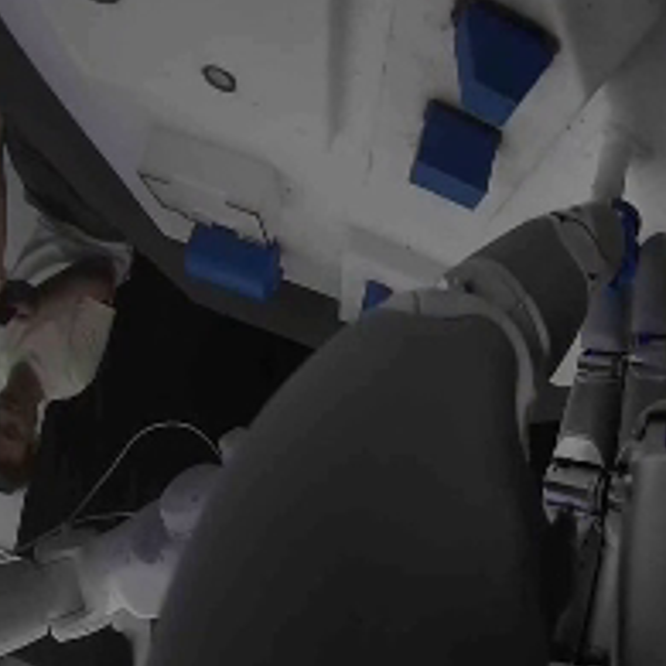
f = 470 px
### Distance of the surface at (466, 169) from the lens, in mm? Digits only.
125

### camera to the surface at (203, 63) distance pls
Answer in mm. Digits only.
155

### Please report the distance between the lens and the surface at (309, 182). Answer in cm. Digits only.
23.2

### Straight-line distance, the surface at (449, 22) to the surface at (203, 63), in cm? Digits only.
9.1

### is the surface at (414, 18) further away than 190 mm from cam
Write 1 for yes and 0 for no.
0

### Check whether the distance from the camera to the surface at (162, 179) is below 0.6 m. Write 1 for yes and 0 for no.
1

